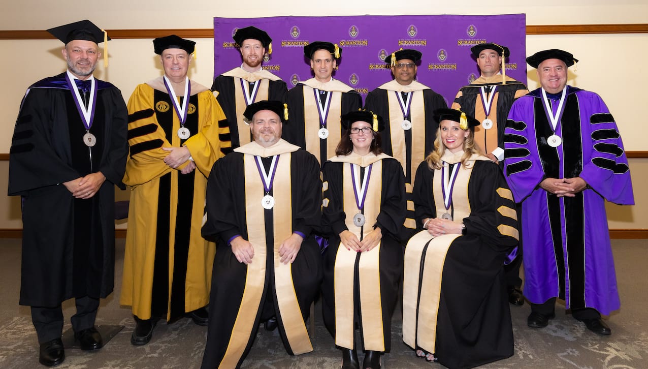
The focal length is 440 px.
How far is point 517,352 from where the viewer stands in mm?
3340

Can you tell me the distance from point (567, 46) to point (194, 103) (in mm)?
5781

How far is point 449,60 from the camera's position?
6039 mm

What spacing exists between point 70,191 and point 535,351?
3.74 meters

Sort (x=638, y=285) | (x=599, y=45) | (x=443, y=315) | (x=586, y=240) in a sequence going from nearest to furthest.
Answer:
(x=443, y=315), (x=586, y=240), (x=638, y=285), (x=599, y=45)

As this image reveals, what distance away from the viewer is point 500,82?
184 inches

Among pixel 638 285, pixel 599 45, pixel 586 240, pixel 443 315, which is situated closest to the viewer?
pixel 443 315

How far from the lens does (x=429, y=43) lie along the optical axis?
6.06 meters

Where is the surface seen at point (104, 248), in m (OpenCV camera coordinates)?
(-1.78, 0.52, 3.55)

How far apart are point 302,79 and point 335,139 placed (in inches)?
75.4

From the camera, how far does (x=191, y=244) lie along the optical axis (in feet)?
12.4

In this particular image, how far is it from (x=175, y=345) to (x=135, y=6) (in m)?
5.39

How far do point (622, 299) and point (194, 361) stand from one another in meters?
4.16

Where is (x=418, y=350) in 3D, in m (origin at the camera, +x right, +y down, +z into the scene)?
(0.71, 1.24, 3.28)

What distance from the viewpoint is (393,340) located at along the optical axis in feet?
11.9

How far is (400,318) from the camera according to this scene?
4.08 m

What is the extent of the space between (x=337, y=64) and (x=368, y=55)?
1.49 feet

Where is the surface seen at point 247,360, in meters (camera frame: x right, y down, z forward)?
(-0.58, 1.32, 3.29)

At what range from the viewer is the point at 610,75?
22.2 feet

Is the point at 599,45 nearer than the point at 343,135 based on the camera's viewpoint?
No

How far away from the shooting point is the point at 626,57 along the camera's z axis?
6730mm

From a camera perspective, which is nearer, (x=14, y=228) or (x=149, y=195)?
(x=149, y=195)
